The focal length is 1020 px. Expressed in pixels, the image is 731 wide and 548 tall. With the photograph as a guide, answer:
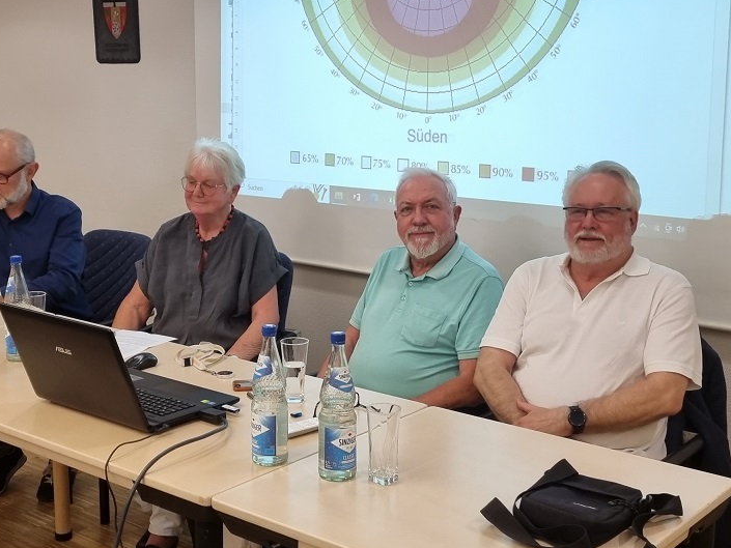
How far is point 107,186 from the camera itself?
14.9ft

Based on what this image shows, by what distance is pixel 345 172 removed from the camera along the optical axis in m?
3.61

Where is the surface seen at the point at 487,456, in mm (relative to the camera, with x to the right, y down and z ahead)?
(237, 356, 2031)

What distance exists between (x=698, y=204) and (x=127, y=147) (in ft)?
8.27

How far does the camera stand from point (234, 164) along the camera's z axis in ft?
10.2

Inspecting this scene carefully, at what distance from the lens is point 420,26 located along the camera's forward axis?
3356 millimetres

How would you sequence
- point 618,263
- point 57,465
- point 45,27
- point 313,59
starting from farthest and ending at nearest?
point 45,27, point 313,59, point 57,465, point 618,263

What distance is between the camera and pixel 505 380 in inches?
104

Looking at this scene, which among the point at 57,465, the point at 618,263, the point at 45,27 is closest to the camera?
the point at 618,263

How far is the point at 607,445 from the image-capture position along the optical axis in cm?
252

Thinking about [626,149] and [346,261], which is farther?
[346,261]

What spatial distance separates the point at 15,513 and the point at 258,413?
5.94 feet

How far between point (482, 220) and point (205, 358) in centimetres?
113

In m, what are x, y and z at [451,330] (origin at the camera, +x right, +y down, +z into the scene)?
(0.23, 0.15, 2.81)

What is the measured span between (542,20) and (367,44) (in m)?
0.66

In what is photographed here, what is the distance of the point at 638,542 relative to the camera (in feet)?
5.49

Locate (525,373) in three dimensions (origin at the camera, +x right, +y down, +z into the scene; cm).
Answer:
(40, 25, 265)

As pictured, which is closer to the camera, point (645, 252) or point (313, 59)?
point (645, 252)

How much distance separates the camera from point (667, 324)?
2476 mm

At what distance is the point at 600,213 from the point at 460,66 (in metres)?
0.94

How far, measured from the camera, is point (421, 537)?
167 centimetres

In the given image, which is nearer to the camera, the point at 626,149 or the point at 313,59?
the point at 626,149

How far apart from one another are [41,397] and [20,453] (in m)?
1.35
